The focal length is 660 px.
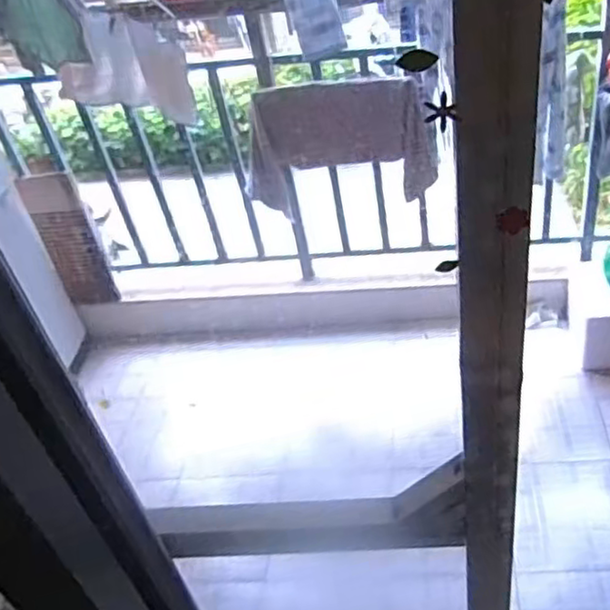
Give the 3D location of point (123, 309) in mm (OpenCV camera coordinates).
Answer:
(-684, 10, 2707)

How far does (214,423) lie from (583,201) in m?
1.49

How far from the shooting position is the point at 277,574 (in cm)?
178.9

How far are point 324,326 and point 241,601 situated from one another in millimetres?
1111

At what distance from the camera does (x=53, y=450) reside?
15.83 inches

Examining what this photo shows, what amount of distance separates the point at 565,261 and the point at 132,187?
157.4 cm

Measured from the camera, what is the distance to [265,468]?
2207mm

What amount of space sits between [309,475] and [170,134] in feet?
3.90

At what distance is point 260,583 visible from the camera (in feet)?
5.89

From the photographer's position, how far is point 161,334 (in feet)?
8.99

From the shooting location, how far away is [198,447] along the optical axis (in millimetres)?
2423

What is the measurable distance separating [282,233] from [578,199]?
1.05 m

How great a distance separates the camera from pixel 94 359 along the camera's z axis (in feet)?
9.20

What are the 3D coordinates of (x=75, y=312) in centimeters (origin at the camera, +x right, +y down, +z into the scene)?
(-83.5, 2.2, 262.7)

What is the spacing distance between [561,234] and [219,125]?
1223 mm

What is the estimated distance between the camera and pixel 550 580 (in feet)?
5.27

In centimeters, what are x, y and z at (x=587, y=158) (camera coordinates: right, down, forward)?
(89.9, -46.4, 195.0)

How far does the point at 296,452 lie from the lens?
2.21m
